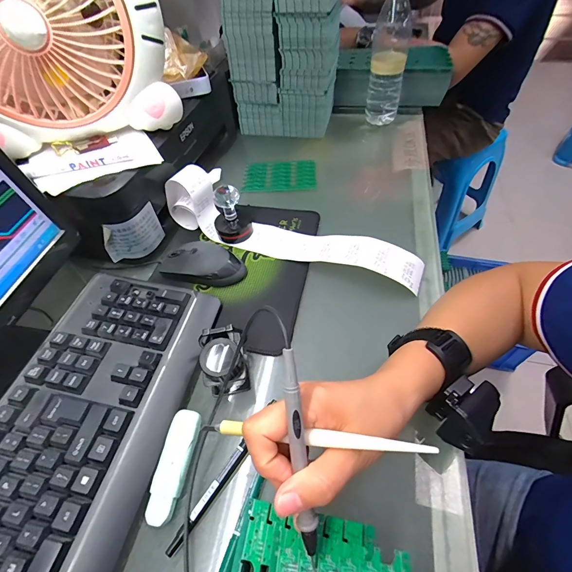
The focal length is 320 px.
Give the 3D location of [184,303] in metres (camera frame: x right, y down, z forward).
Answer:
(-0.119, 0.021, 0.379)

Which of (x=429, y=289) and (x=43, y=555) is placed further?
(x=429, y=289)

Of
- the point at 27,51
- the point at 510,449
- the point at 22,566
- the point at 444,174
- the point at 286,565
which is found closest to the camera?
the point at 286,565

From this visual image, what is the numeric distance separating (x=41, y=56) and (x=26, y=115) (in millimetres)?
70

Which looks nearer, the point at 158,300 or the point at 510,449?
the point at 158,300

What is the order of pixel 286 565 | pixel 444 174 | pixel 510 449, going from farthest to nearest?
pixel 444 174, pixel 510 449, pixel 286 565

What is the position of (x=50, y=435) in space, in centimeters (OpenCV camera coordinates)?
(-20.6, 13.1, 28.4)

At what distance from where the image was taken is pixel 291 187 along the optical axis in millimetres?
558

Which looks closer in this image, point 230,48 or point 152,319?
point 152,319

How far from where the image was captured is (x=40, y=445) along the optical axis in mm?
278

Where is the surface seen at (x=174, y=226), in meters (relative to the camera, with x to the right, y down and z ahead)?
(-0.170, -0.091, 0.496)

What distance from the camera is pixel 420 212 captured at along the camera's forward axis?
0.494 m

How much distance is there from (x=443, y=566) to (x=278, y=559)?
0.435 ft

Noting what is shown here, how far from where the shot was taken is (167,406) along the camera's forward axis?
31.9 centimetres

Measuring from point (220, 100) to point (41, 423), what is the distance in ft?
1.871

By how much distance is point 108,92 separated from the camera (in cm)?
38.7

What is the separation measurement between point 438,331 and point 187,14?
1.807m

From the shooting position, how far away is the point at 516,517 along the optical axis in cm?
40.9

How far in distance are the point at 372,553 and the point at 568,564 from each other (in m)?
0.124

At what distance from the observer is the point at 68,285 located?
0.505 meters

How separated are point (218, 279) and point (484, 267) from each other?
1.073 meters

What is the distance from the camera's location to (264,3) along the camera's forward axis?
0.511 metres

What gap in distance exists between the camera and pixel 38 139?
40.1 cm
